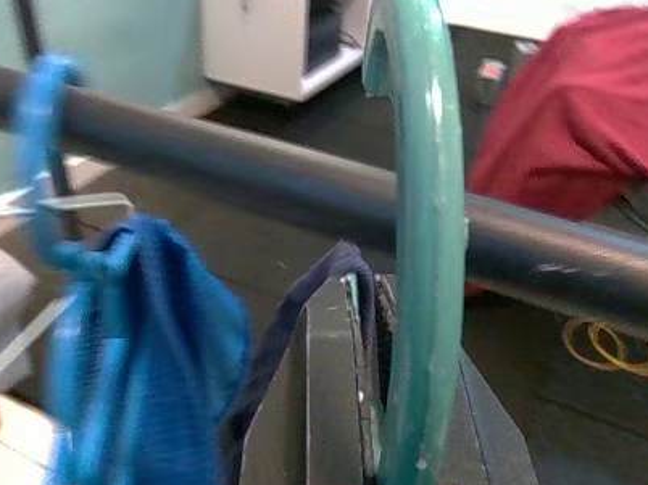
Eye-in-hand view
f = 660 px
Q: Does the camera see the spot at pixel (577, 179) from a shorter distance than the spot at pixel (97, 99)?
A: No.
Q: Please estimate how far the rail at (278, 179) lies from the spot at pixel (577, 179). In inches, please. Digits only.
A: 41.2
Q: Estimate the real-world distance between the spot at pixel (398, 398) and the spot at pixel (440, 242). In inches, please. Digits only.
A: 0.6
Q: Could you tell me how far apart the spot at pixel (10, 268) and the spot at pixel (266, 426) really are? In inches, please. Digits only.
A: 40.5
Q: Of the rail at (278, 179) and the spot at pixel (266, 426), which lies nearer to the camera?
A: spot at pixel (266, 426)
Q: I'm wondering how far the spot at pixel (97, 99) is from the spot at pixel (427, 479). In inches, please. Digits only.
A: 5.6
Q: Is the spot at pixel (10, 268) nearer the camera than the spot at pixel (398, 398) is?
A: No.
